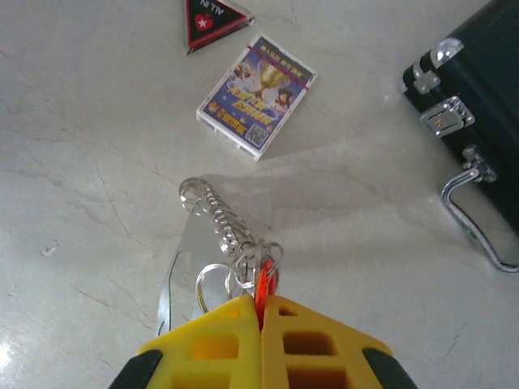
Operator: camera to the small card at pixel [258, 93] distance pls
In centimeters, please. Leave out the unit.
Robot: 24.9
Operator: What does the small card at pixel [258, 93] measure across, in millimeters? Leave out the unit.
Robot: 58
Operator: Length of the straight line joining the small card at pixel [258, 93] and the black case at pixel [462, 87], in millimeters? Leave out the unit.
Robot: 154
